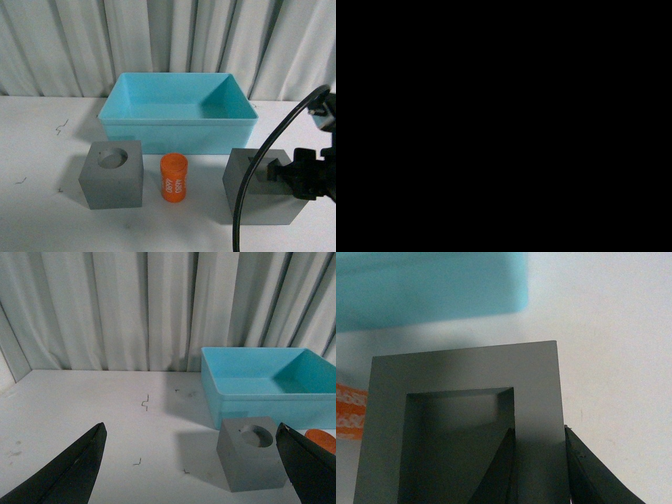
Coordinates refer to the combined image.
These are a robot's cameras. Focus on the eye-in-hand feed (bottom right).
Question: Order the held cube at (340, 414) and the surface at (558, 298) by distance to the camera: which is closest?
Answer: the held cube at (340, 414)

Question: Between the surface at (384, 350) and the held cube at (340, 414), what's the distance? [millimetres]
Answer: about 89 millimetres

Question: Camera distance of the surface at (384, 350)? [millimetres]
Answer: about 244 millimetres

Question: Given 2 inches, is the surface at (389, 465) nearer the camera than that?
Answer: nope

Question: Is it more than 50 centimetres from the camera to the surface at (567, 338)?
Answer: nope

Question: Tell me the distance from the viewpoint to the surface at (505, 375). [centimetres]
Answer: about 10 centimetres

